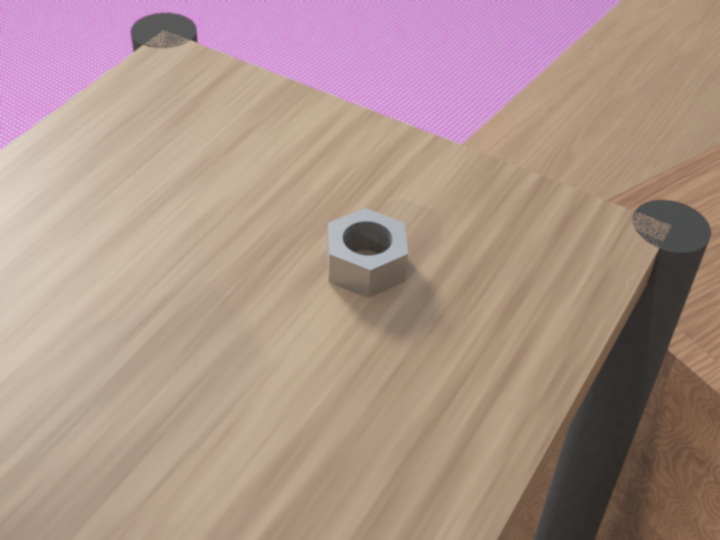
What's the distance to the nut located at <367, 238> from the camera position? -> around 10.7 in
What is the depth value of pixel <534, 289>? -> around 10.5 in
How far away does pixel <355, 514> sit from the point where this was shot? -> around 8.6 in
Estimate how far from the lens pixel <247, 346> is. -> around 9.8 in
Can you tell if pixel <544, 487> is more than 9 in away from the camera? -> yes
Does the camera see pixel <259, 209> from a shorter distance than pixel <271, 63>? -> yes
